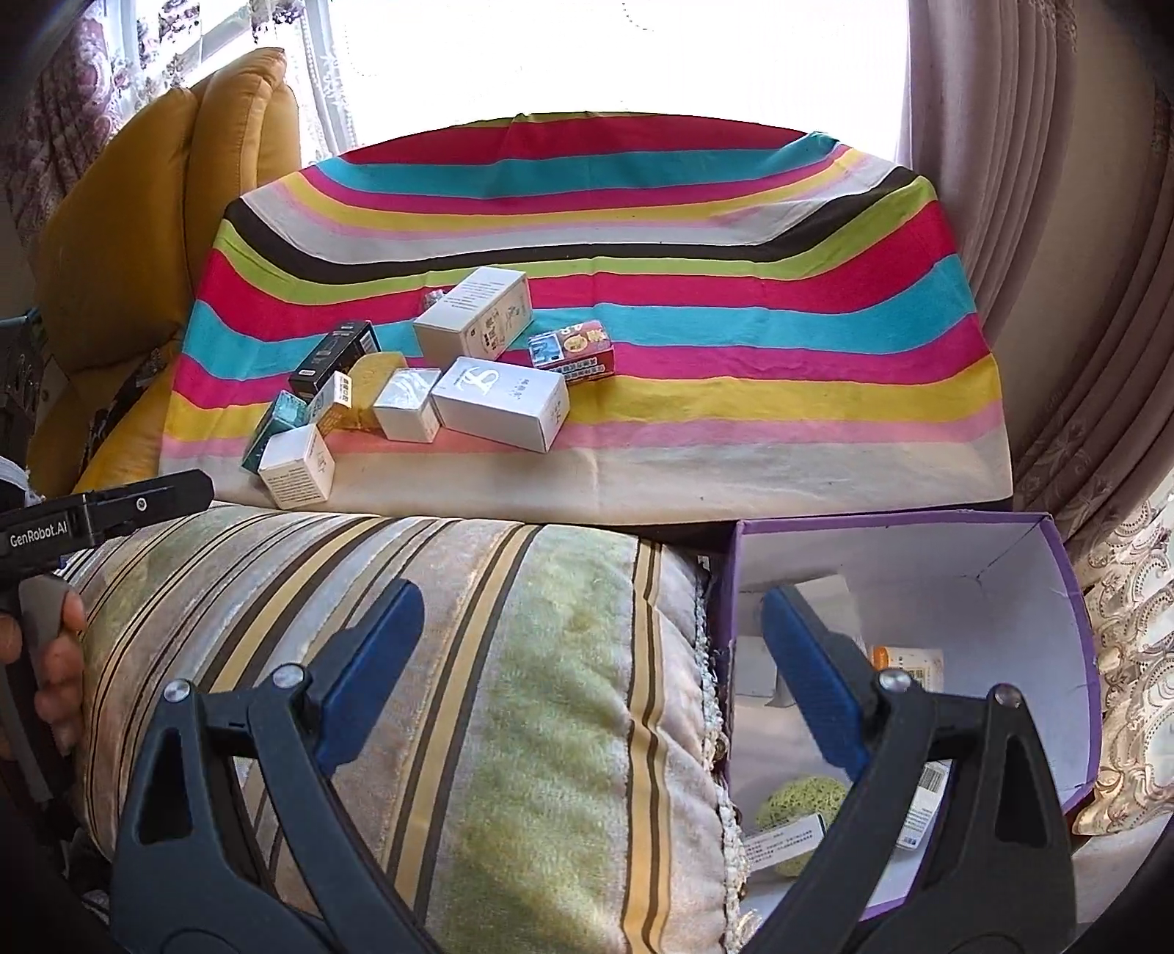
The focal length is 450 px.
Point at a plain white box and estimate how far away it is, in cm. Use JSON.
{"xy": [515, 405], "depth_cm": 27.8}
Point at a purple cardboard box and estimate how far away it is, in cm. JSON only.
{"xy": [915, 577], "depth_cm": 30.8}
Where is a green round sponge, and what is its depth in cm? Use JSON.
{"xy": [805, 796], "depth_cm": 21.6}
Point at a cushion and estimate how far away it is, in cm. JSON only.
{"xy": [544, 740], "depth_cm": 11.7}
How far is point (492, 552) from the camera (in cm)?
19.9
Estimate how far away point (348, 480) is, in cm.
28.9
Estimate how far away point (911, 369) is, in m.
0.338
